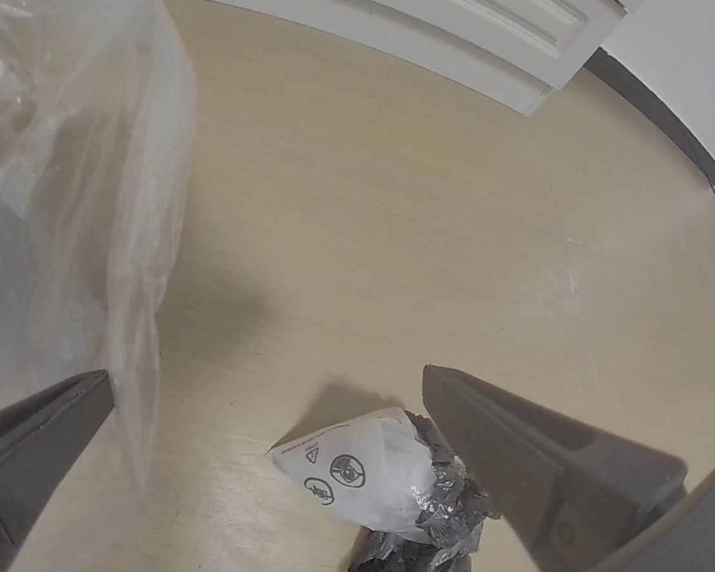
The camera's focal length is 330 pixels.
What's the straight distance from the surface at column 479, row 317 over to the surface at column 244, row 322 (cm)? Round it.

About 24 cm

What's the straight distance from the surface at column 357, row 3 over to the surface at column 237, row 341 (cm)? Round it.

About 49 cm

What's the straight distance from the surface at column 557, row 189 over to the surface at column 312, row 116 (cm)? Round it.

About 43 cm

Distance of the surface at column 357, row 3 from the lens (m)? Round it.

About 0.39 m

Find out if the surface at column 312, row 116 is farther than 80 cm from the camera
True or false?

False

